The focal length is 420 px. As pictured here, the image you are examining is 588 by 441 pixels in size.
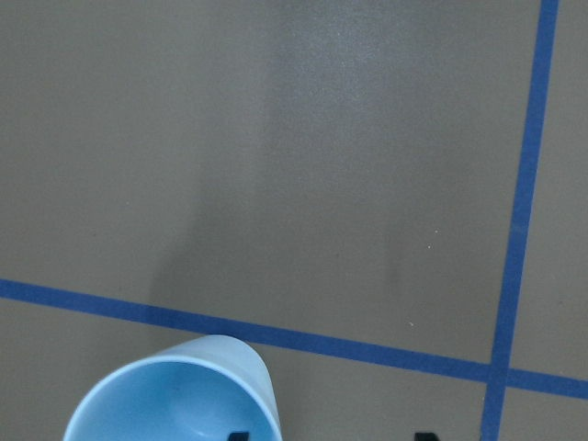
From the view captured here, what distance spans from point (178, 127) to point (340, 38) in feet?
0.33

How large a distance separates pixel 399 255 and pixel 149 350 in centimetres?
14.3

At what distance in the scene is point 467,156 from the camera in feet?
0.75

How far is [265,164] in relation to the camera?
0.23m

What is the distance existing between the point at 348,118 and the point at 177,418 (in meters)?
0.18

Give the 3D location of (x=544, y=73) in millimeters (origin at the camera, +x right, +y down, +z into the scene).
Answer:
(136, -79, 229)

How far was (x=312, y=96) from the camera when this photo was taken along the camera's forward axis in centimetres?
23.0

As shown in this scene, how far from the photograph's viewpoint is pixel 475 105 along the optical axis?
22.9 cm

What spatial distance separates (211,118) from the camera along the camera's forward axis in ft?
0.76

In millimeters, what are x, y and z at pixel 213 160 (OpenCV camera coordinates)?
(-44, -32, 230)

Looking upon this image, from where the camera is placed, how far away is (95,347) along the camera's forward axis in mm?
226

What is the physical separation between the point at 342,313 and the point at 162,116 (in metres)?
0.14

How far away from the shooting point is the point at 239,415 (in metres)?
0.22

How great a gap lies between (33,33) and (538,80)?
278 millimetres

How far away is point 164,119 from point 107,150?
0.115ft

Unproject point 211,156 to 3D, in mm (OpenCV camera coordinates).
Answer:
(-45, -34, 230)

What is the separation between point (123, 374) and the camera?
149 mm

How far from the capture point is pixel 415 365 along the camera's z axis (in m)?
0.22
